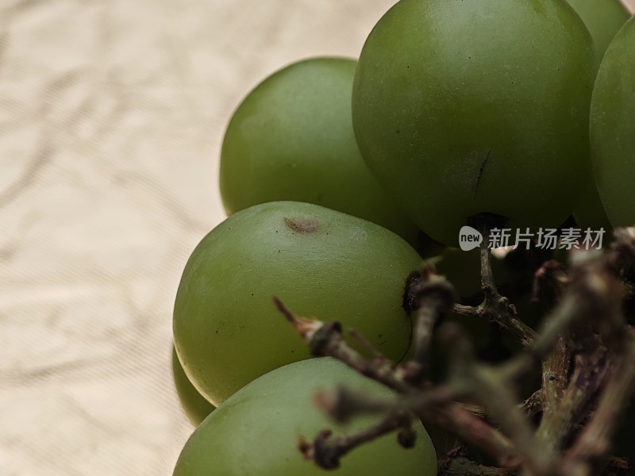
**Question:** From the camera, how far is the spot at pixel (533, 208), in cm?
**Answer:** 11.1

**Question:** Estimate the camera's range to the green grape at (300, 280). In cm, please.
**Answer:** 10.8

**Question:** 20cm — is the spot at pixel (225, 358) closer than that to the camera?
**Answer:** Yes

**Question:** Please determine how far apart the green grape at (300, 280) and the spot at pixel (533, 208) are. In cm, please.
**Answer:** 2.3

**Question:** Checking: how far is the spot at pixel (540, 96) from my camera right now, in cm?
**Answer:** 10.5

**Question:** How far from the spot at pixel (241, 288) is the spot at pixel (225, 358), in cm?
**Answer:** 0.7

